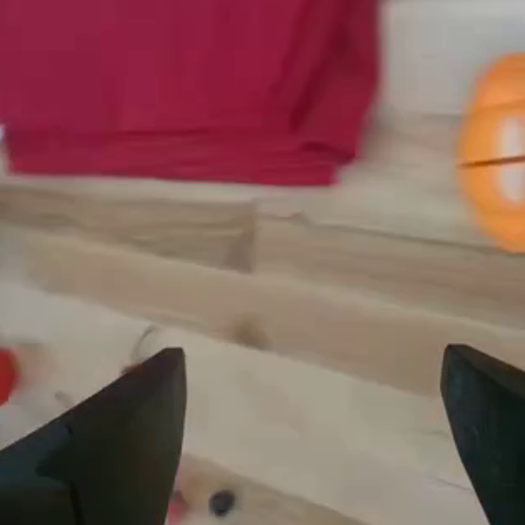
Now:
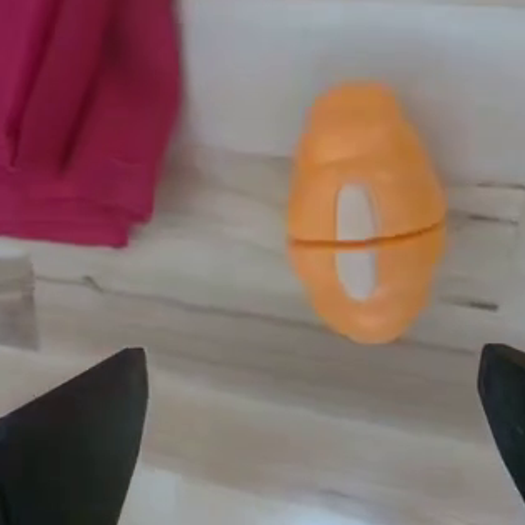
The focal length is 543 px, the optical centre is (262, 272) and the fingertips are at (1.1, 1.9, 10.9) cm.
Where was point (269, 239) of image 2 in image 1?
[440, 177]
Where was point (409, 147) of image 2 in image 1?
out of view
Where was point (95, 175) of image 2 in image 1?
[317, 132]
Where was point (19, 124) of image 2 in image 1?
[278, 90]
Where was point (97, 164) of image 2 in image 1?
[319, 123]
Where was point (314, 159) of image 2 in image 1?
[482, 104]
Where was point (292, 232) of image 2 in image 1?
[461, 161]
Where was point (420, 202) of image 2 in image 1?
out of view
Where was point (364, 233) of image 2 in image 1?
[519, 152]
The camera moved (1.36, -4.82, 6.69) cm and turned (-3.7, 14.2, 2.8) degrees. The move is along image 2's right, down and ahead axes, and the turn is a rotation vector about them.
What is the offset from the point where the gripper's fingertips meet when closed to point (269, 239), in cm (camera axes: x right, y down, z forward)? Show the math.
In image 1: (440, 177)
Lens distortion: small
Corrected for the turn = (440, 177) rotated by (3.7, -14.2, -2.8) degrees = (295, 140)
Disparity in y = 140 − 239 = -99 px
Pixels from centre = 140 − 272 = -132 px
Depth = (focal length × move down − pixels from centre × move ahead) ÷ disparity = (543 × (-4.82) − (-132) × 6.69) ÷ (-99) = (-2617.26 − (-883.08)) ÷ (-99) = -1734.18 ÷ (-99) = 17.5 cm
Right of the camera = (x − centre x) × depth ÷ focal length = (269 − 262) × 17.5 ÷ 543 = 0.2 cm
Down from the camera = (y − centre y) × depth ÷ focal length = (239 − 272) × 17.5 ÷ 543 = -1.1 cm
Offset = (right, down, depth) − fingertips = (0.2, -1.1, 17.5) − (1.1, 1.9, 10.9) = (-0.9, -3.0, 6.6) cm
Between the fingers? no
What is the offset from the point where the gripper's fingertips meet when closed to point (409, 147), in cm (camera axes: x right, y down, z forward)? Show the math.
In image 1: out of view, so can't triangulate
Depth ≈ 13.8 cm
Right of the camera = (x − centre x) × depth ÷ focal length = (409 − 262) × 13.8 ÷ 543 = 3.7 cm
Down from the camera = (y − centre y) × depth ÷ focal length = (147 − 272) × 13.8 ÷ 543 = -3.2 cm
Offset = (right, down, depth) − fingertips = (3.7, -3.2, 13.8) − (1.1, 1.9, 10.9) = (2.6, -5.1, 2.9) cm
Between the fingers? no
